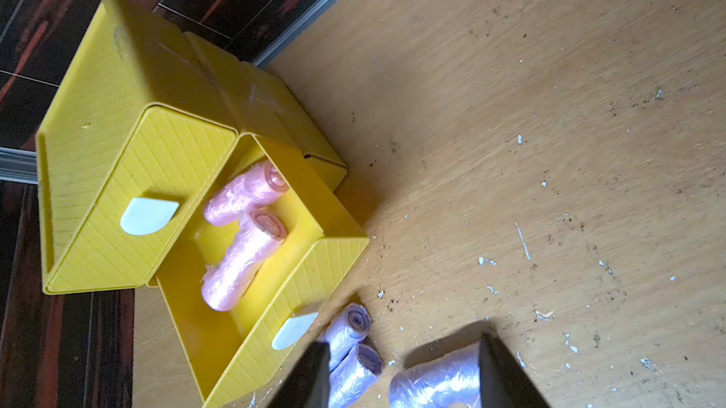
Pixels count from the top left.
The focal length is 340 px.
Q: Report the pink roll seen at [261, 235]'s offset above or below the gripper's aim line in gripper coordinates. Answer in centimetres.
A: Shift 11.3 centimetres down.
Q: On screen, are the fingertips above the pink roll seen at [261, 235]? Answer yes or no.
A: No.
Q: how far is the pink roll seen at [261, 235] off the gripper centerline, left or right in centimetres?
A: I'd say 12.9 centimetres to the left.
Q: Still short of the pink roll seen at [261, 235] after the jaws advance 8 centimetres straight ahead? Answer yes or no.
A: Yes.
